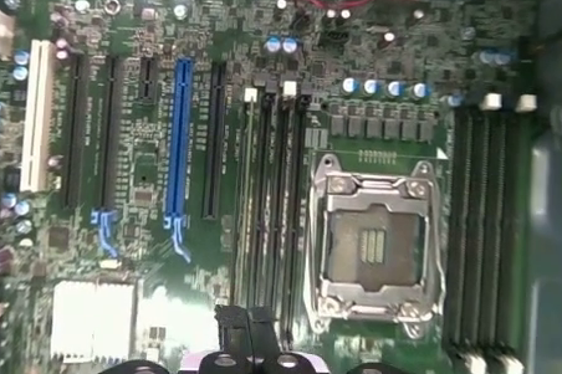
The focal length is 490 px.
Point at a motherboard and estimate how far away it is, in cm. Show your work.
Position in the image: (199, 153)
Endpoints: (5, 196), (522, 194)
Size in pixels = sqrt((522 - 5)**2 + (196 - 194)**2) = 517 px
Real size ~ 30.0 cm
Depth = focal length * real size / size in pixels = 490 * 30.0 / 517 = 28.4 cm
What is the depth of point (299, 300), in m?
0.281
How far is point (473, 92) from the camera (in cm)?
28.2
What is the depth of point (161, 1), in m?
0.290
